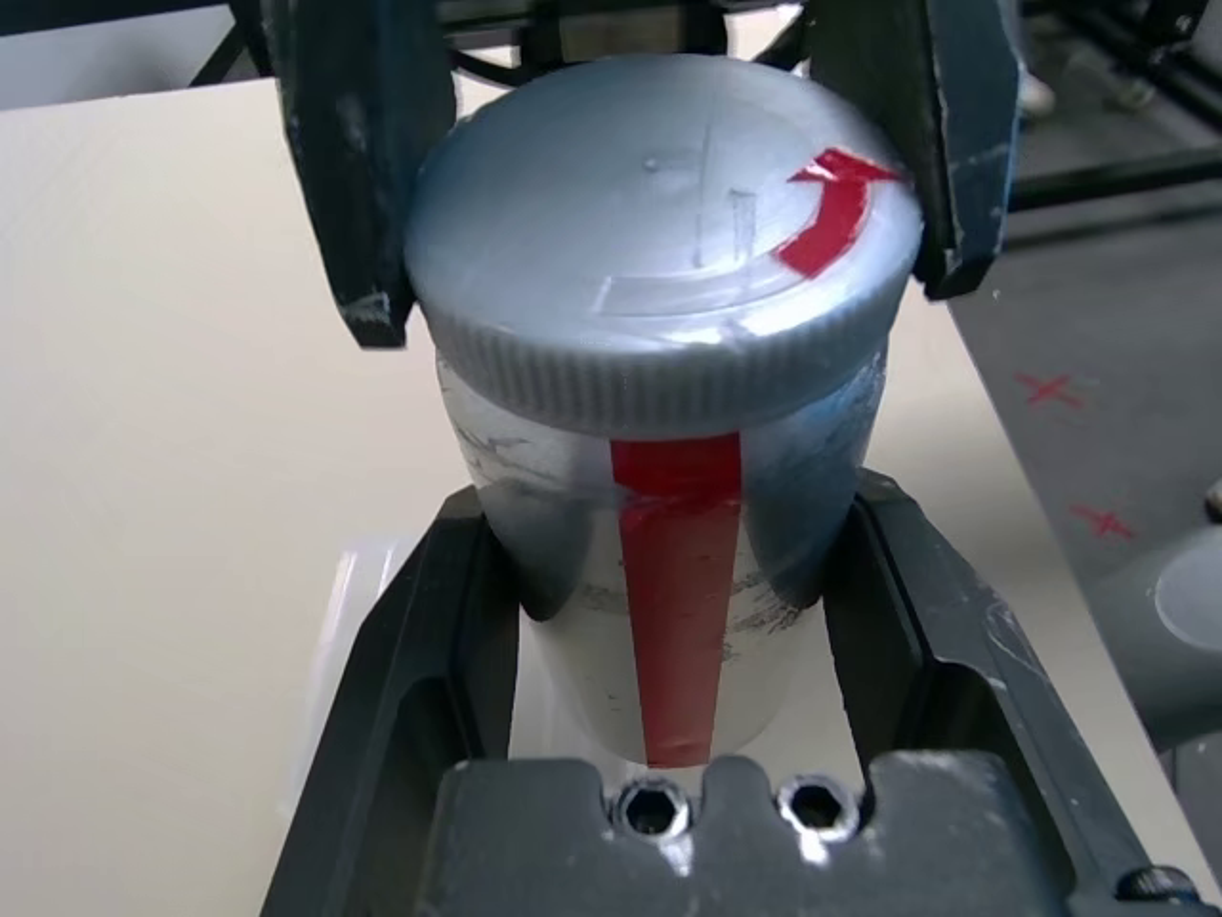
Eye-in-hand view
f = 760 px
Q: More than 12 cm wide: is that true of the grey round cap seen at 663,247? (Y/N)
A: N.
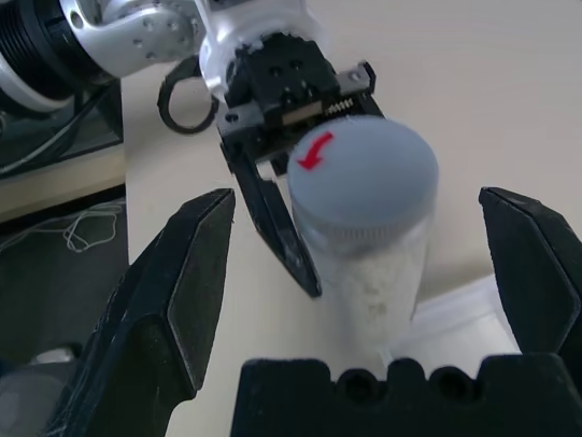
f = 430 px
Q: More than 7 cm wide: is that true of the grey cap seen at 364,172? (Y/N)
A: N.
